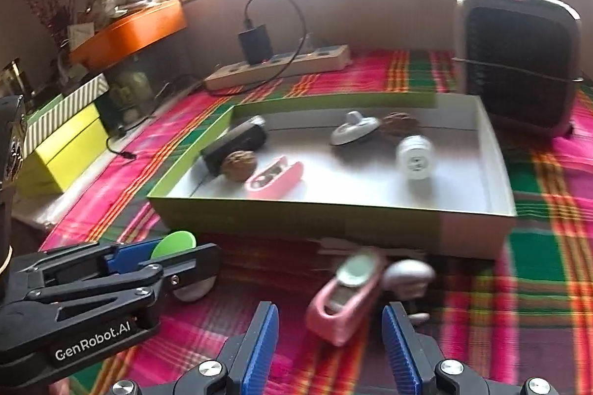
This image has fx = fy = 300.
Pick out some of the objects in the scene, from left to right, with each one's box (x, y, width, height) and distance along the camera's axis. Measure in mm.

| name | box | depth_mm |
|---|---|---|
| green shallow box | [148, 93, 368, 166] | 210 |
| white power strip | [204, 45, 147, 46] | 405 |
| black power adapter | [238, 18, 36, 47] | 428 |

